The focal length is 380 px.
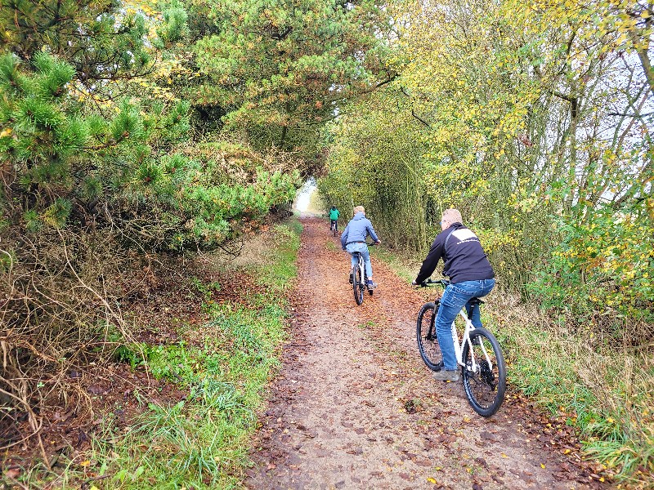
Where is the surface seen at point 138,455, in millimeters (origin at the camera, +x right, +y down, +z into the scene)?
(-1632, 1823, 3320)

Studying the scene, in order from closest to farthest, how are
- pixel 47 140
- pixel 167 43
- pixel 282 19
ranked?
pixel 47 140 → pixel 167 43 → pixel 282 19

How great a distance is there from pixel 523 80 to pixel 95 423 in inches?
346

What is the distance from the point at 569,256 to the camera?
5535 mm

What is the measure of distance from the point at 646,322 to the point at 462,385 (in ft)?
9.08

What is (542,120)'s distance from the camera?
828 centimetres

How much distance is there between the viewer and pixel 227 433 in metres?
3.84

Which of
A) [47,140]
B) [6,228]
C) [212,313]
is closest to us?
[47,140]

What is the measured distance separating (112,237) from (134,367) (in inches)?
69.6

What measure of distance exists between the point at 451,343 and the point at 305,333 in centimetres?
307

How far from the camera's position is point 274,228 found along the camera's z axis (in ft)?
59.2

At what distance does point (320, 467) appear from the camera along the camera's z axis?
3.51m

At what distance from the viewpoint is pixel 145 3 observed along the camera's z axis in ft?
26.9

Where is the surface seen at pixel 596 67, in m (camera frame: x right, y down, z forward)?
(4.74, -3.13, 6.74)

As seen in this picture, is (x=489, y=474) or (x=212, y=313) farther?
(x=212, y=313)

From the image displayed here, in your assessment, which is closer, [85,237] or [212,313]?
[85,237]

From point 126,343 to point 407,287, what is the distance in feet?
26.5

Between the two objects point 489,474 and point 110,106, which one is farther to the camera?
point 110,106

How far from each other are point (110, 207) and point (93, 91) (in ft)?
5.00

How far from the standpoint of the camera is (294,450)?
12.3 feet

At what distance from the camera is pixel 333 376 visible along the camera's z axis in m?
5.48

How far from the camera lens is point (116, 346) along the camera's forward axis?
462 cm

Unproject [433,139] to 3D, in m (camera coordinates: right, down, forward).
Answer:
(2.90, -2.88, 10.44)
